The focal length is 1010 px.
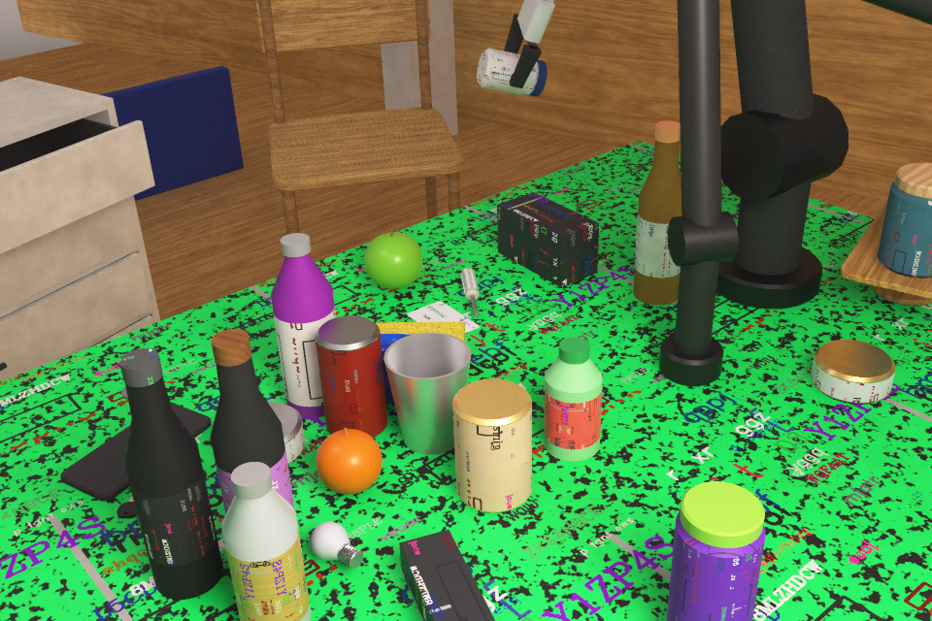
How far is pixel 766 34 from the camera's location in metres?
1.16

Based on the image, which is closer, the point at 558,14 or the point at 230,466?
the point at 230,466

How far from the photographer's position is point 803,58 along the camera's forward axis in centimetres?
117.5

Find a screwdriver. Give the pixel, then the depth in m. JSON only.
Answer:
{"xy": [470, 288], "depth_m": 1.311}

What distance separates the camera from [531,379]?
1.16 m

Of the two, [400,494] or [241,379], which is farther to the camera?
[400,494]

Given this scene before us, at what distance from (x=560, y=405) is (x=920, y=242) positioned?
48.7 centimetres

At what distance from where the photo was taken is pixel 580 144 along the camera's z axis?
3.65 meters

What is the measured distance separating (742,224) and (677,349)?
237 millimetres

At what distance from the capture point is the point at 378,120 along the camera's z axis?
2565 millimetres

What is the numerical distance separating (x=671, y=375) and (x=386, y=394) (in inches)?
12.60

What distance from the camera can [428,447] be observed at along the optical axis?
1.04 m

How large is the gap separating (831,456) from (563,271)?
1.449 ft

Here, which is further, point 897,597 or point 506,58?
point 506,58

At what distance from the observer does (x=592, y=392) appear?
3.249ft

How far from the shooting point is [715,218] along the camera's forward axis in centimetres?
105.3

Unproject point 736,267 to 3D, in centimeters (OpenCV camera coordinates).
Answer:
(34.9, -5.6, 130.2)

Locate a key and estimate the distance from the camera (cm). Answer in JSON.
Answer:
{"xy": [127, 509], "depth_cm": 97.9}

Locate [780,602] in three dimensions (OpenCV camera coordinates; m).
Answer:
(0.266, 0.247, 0.855)
